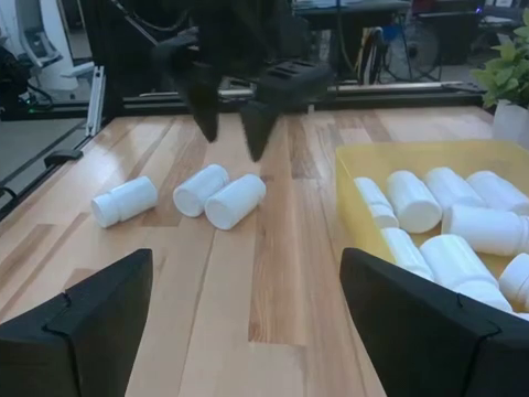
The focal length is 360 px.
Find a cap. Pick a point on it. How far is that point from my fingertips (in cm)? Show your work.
Where the fingertips would meet: at (248, 261), depth ≈ 10.9 cm
Cap: at (106, 211), depth ≈ 39.5 cm
Forward = object depth − fingertip depth = 39.5 − 10.9 = 28.6 cm
Right of the fingertips ≈ -13.0 cm
Down from the fingertips ≈ -0.6 cm
Total distance = √(forward² + right² + down²) = √(28.6² + (-13.0)² + (-0.6)²) = 31.4 cm
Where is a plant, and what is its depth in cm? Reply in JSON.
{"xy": [522, 77], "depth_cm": 44.7}
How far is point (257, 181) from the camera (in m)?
0.407
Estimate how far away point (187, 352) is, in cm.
26.6
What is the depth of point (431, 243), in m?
0.298
